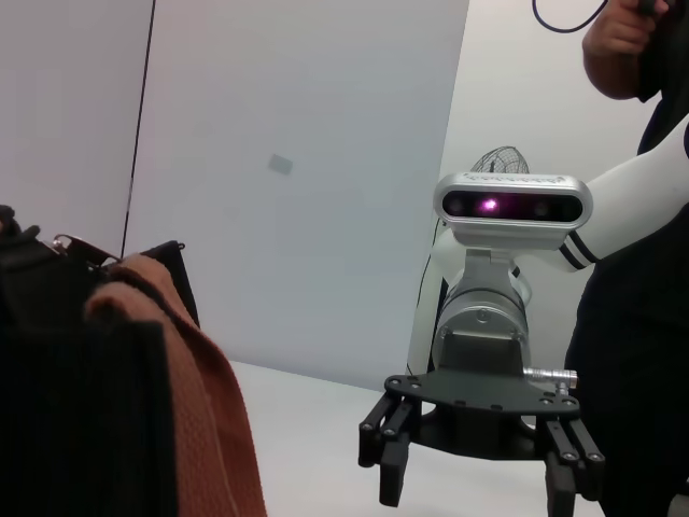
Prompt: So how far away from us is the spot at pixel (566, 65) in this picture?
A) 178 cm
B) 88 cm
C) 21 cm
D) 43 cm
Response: A

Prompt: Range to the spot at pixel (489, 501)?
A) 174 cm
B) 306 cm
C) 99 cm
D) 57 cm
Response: D

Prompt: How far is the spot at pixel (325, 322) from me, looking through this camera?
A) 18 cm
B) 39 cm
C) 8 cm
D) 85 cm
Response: D

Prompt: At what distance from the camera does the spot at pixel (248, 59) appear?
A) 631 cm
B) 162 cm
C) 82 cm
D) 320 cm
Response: C

